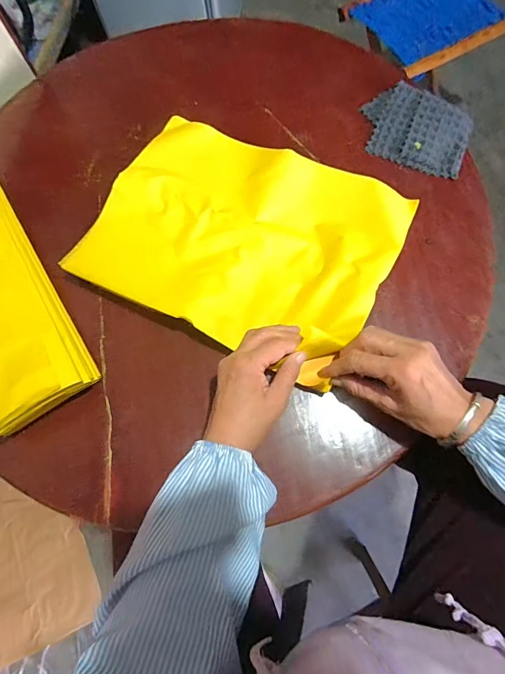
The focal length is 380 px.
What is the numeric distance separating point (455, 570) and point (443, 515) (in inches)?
2.04

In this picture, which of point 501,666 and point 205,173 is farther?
point 205,173

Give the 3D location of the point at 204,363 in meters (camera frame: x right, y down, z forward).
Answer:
(-0.054, 0.030, 0.425)

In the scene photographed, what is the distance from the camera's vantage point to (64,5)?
3.713 ft

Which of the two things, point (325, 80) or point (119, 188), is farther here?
point (325, 80)

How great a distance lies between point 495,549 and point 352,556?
0.520m

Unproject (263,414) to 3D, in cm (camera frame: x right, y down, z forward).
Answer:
(1.1, 7.2, 35.2)

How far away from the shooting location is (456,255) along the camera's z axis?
464 millimetres

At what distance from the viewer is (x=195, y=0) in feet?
3.516

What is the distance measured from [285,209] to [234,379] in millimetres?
238

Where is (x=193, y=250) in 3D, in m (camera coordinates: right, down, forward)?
(-0.071, -0.104, 0.455)

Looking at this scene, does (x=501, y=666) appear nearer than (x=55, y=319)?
Yes

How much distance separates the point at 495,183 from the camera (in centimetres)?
113.7

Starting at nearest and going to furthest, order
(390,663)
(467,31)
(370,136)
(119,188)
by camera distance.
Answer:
1. (390,663)
2. (119,188)
3. (370,136)
4. (467,31)

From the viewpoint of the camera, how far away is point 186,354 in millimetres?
432

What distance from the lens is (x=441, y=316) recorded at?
44.4cm

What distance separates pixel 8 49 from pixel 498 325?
122.4 cm

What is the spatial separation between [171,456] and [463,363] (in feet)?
1.122

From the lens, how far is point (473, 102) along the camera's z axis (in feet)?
3.876

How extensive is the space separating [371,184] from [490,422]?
0.976 ft

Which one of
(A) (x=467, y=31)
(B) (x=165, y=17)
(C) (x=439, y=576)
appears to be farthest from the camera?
(B) (x=165, y=17)

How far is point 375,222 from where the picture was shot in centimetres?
44.8

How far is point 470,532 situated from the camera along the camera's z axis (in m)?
0.367
